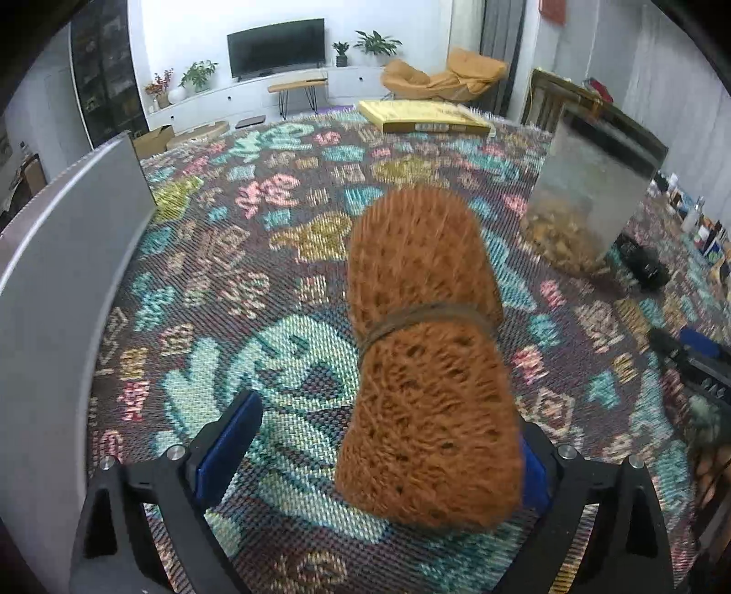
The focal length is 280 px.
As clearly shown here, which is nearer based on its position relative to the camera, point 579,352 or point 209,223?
point 579,352

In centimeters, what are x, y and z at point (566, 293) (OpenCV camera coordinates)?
(14.8, -1.7, 17.6)

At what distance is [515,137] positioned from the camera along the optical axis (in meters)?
0.377

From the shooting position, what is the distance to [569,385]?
0.135 meters

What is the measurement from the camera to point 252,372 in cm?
13.8

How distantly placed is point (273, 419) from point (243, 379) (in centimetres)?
2.8

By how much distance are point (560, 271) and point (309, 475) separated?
220 mm

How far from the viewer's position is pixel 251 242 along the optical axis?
0.195 meters

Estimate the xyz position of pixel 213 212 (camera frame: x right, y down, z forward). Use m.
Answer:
(-0.145, -0.096, 0.220)

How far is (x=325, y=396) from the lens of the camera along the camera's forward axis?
133 millimetres

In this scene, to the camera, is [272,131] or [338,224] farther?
[272,131]

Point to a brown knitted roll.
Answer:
(425,365)

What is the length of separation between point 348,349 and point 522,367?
99 millimetres

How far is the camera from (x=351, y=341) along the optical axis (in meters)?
0.151

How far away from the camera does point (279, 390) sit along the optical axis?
133 mm

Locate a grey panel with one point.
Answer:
[58, 282]

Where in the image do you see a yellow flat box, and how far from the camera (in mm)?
(425, 116), 334 mm

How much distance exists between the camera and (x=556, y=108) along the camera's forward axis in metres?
1.327

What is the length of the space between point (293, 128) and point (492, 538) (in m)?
0.492

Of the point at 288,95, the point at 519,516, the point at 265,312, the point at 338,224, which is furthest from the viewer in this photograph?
the point at 288,95
